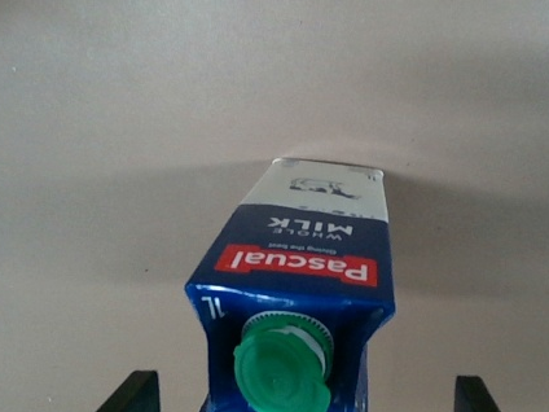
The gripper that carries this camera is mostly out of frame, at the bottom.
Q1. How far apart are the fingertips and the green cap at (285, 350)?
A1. 0.026 m, roughly.

